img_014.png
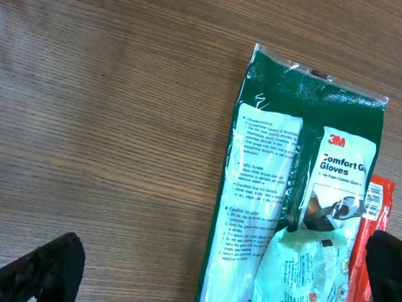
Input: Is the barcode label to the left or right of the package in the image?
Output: right
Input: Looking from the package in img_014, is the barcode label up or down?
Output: down
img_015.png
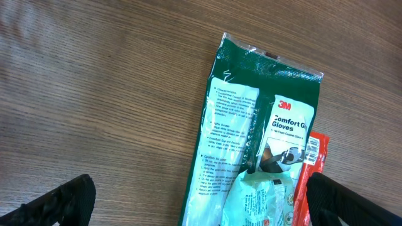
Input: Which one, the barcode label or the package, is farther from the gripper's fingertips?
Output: barcode label
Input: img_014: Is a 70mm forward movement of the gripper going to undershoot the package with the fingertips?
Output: yes
